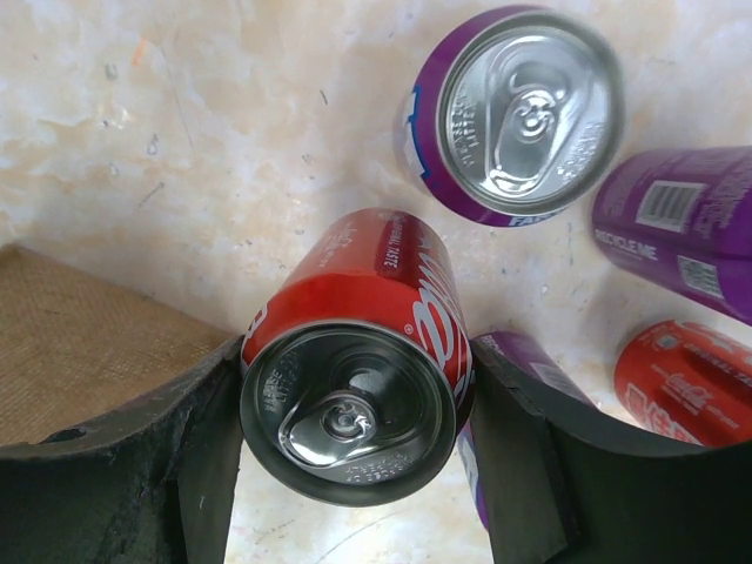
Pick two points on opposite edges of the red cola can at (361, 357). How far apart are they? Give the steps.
Physical span ≈ 5.9 cm
Endpoints: (242, 357), (470, 357)
Span in the image = 470 - 242 = 228 px
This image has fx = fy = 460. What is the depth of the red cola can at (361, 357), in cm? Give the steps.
Distance from the camera = focal length · physical span / span in the image = 460 · 5.9 / 228 = 11.9 cm
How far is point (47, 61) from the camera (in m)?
0.223
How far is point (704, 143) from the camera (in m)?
0.240
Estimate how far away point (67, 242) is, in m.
0.247
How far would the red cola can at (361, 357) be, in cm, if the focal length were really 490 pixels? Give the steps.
Distance from the camera = focal length · physical span / span in the image = 490 · 5.9 / 228 = 12.7 cm
